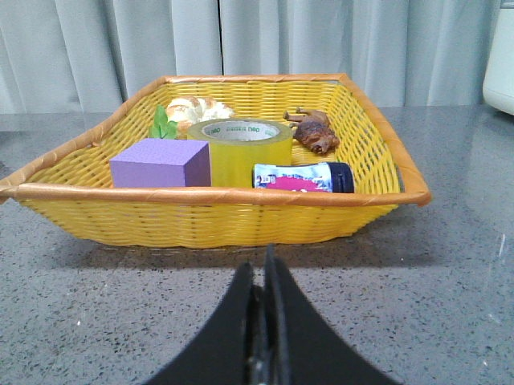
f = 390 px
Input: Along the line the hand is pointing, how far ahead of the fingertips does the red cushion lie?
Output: I can't answer that: there isn't a red cushion in the photo.
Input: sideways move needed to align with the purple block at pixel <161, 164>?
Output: I need to move sideways to line up with the purple block at pixel <161, 164>, and the move is 7.3 centimetres to the left.
